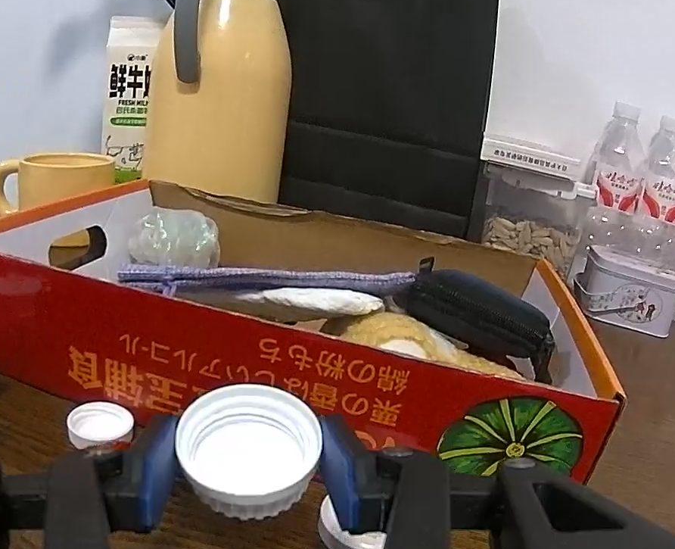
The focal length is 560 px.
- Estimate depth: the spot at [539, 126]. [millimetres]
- 635 millimetres
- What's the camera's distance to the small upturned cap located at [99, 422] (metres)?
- 0.224 metres
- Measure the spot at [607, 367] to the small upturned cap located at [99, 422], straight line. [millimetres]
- 222 millimetres
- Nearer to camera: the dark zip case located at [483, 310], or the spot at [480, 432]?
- the spot at [480, 432]
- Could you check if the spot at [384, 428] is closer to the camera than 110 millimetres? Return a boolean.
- false
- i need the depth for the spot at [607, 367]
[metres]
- 0.221 metres
